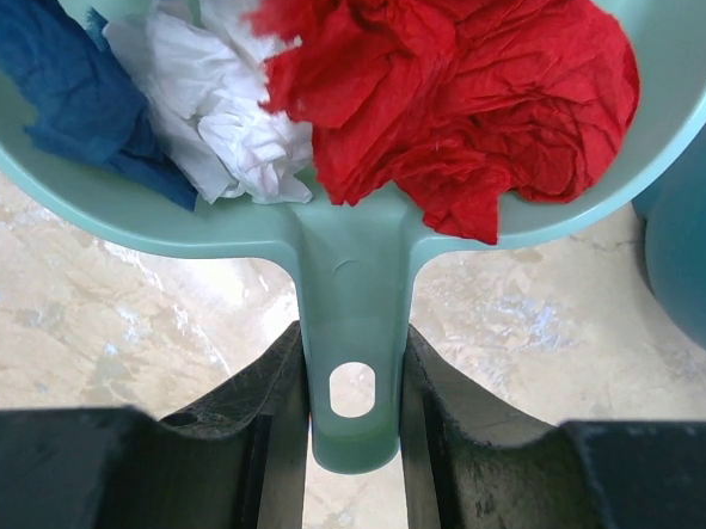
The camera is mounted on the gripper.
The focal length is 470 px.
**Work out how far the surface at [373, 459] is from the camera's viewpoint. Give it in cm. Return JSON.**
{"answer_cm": 13.8}

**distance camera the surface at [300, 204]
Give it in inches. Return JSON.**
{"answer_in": 4.2}

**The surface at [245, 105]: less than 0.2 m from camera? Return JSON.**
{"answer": true}

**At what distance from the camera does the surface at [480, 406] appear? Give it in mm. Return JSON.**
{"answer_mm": 82}

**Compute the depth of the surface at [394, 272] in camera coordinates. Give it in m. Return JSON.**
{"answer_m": 0.109}

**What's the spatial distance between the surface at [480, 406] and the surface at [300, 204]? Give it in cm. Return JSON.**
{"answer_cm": 5.7}

